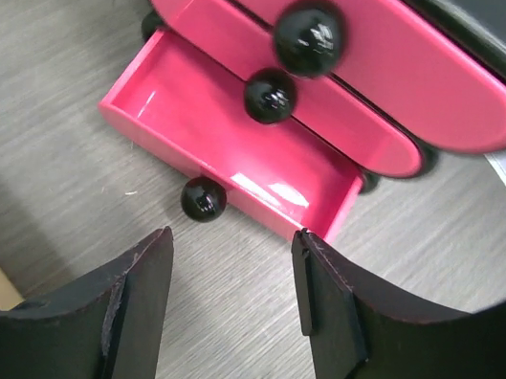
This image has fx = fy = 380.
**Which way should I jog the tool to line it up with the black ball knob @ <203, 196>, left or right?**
left

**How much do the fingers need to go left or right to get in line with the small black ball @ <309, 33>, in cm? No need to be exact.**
right: 3 centimetres

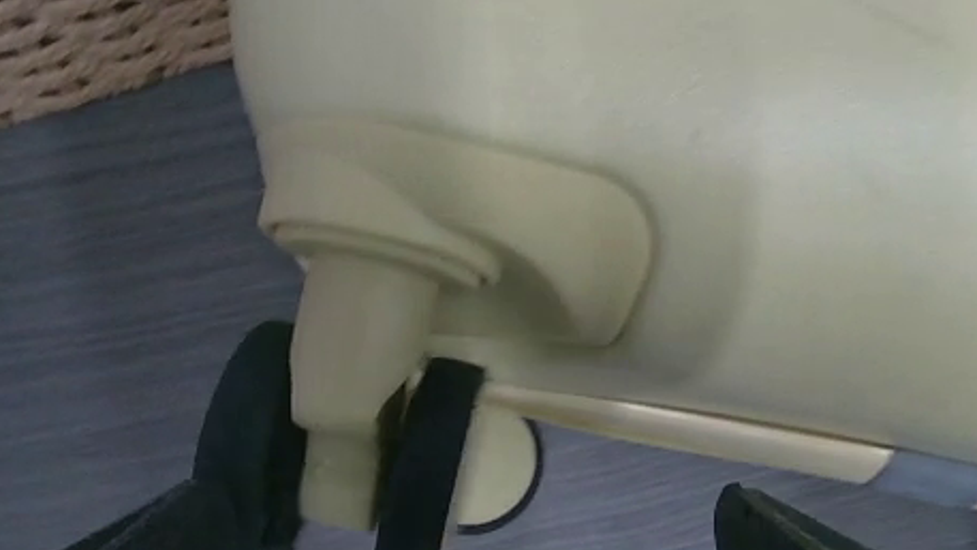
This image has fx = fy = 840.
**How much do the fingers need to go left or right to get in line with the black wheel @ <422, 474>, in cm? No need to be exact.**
left: 1 centimetre

